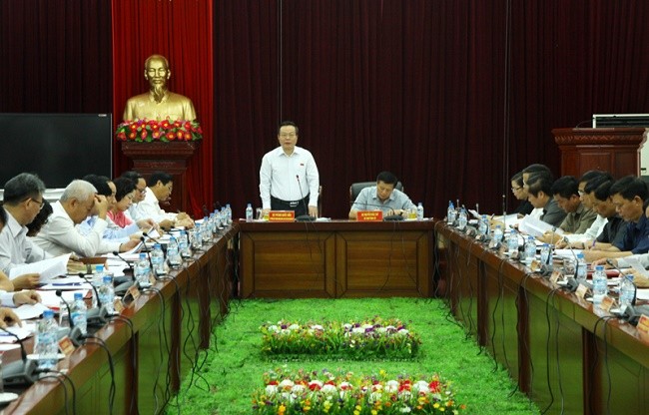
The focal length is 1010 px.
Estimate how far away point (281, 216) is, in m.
7.84
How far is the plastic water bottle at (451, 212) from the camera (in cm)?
762.5
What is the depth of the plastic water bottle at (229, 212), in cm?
785.2
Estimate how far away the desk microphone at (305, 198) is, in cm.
783.2
